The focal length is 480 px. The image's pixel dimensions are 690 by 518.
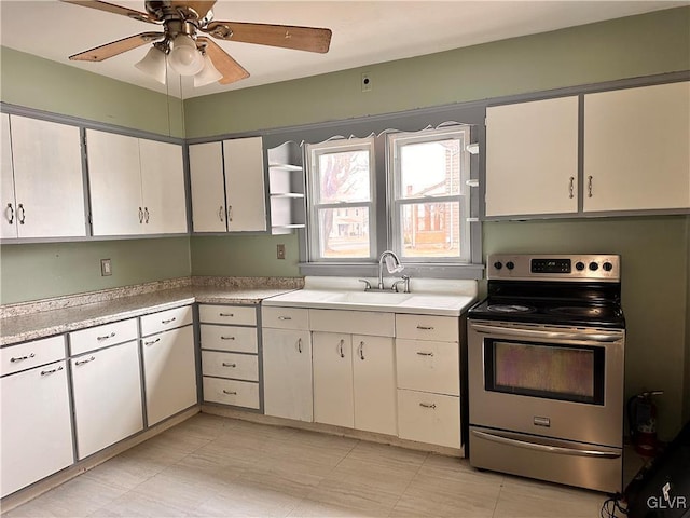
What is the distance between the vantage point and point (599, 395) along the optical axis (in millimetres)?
2340

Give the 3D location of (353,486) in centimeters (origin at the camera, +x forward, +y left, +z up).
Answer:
(254, -4, -120)

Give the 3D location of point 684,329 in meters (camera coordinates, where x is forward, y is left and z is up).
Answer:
(2.65, -1.88, -0.39)

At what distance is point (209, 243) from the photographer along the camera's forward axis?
4.07 metres

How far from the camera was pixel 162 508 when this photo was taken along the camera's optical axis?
2.38 metres

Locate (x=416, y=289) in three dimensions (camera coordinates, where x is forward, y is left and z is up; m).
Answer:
(3.30, -0.49, -0.21)

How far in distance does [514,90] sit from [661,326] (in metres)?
1.60

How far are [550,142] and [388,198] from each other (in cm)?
113

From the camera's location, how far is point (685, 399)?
2.67m

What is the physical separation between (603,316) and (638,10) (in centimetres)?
164

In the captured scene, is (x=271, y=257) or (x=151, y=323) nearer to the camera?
(x=151, y=323)

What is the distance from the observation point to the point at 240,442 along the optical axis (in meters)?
3.08

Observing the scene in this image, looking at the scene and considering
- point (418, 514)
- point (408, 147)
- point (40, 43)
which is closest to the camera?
point (418, 514)

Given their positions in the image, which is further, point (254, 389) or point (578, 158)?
point (254, 389)

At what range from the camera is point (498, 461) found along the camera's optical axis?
2.57 m

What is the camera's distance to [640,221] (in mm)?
2688

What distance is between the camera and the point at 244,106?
3.73 m

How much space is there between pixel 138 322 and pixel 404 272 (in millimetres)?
1768

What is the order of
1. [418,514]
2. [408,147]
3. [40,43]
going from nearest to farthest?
[418,514]
[40,43]
[408,147]

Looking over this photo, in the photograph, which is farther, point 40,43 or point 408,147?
point 408,147

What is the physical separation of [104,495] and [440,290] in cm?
227

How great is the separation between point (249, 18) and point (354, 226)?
62.5 inches

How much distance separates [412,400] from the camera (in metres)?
2.81
